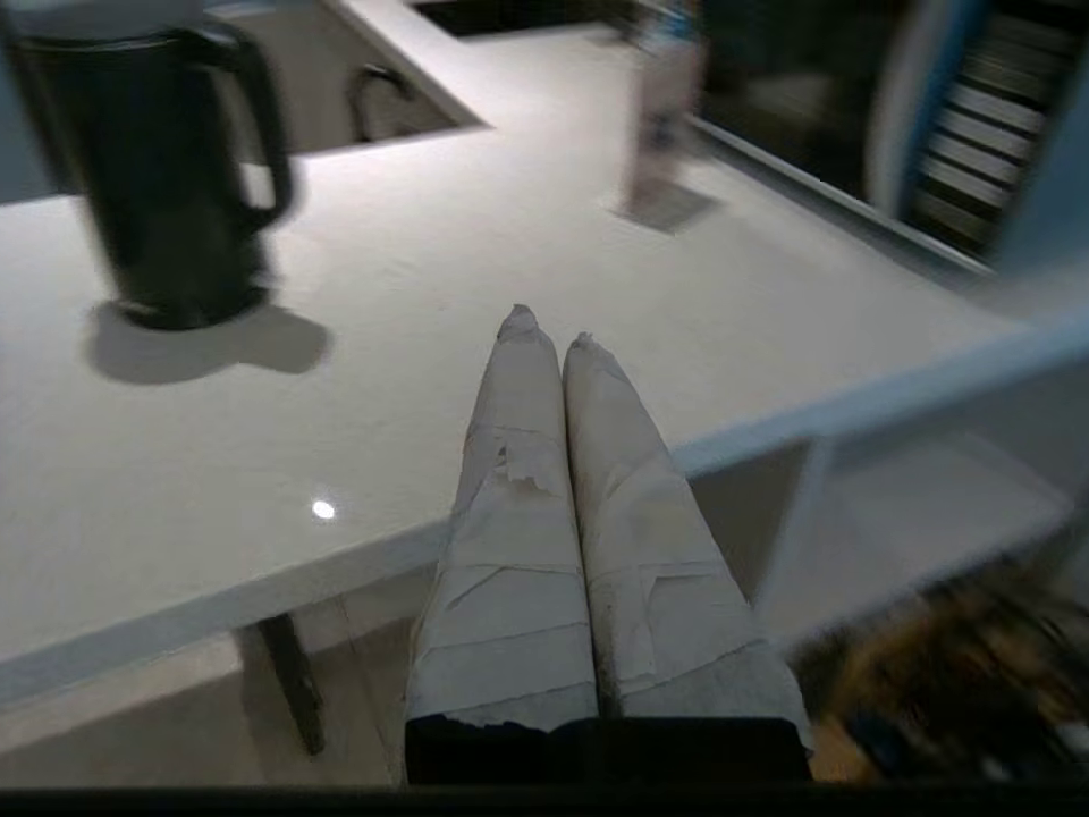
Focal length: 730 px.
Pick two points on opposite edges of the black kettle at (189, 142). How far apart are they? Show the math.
True size ≈ 15.7 cm
Edges: (77, 188), (278, 106)
Size in the image = √((278 - 77)² + (188 - 106)²) = 217 px
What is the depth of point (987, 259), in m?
0.630
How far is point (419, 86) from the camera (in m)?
1.132
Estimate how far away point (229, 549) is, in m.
0.419
